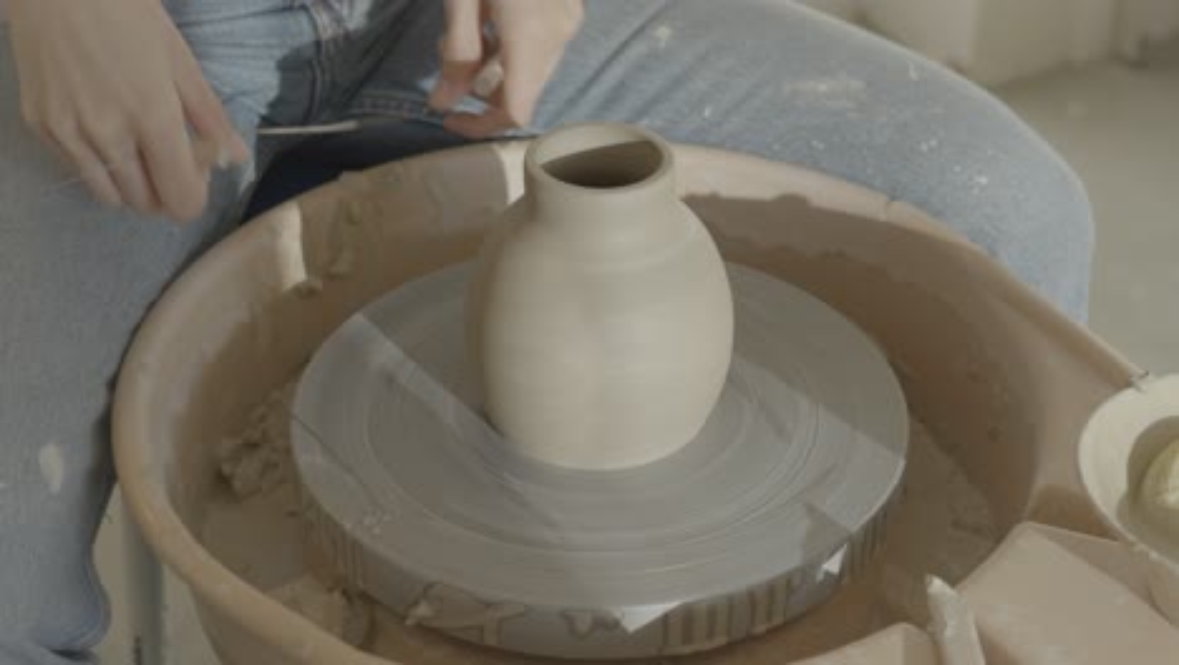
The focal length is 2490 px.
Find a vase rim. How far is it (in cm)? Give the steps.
Location: (600, 142)
Edge pixels: (525, 154), (673, 157)
Apparent span = sqrt((673 - 525)^2 + (157 - 154)^2) = 148 px
Real span: about 7.2 cm
Depth = focal length * real span / apparent span = 2490 * 7.2 / 148 = 121.1 cm
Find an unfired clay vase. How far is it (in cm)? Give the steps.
Location: (600, 306)
Edge pixels: (600, 124), (600, 467)
Apparent span = 467 - 124 = 343 px
Real span: about 16.5 cm
Depth = focal length * real span / apparent span = 2490 * 16.5 / 343 = 119.8 cm
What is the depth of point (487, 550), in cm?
119.2
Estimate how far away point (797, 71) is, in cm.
146.0
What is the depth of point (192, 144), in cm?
126.9
